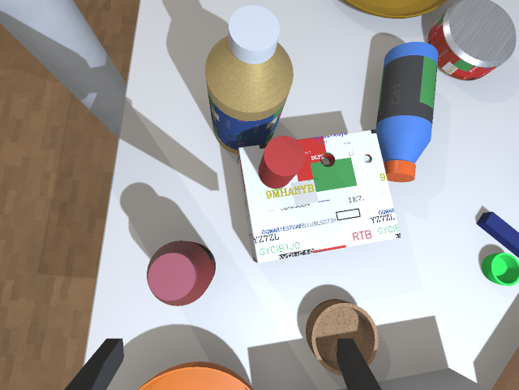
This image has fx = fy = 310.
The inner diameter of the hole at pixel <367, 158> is 0.3 inches.
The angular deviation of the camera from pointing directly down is 11 deg.
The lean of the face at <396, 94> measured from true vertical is 41 deg.
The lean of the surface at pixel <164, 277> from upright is 90 deg.
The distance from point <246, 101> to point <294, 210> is 3.9 inches.
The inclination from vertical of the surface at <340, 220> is 90 deg.
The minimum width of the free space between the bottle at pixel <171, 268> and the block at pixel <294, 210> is 1.4 inches.
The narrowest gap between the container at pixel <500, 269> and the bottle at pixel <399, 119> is 4.5 inches.
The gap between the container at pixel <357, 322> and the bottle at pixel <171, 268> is 3.9 inches.
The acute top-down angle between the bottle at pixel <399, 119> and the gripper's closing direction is 80 deg.
